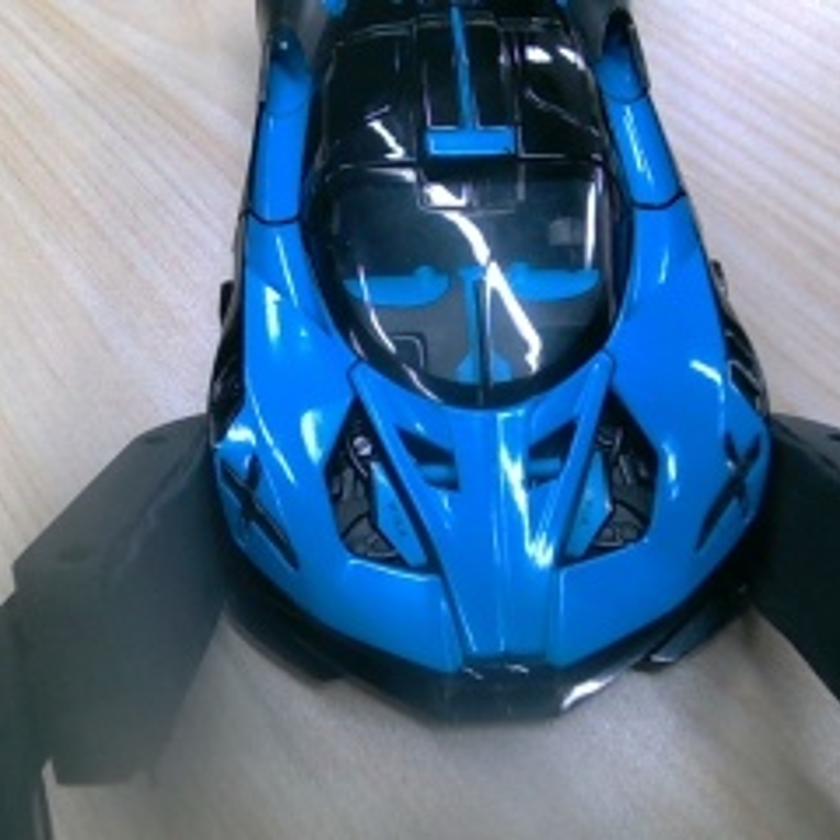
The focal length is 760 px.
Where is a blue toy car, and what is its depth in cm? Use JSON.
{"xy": [488, 393], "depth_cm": 8.3}
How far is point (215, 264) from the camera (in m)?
0.13
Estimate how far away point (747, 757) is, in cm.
9.3
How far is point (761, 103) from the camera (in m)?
0.15
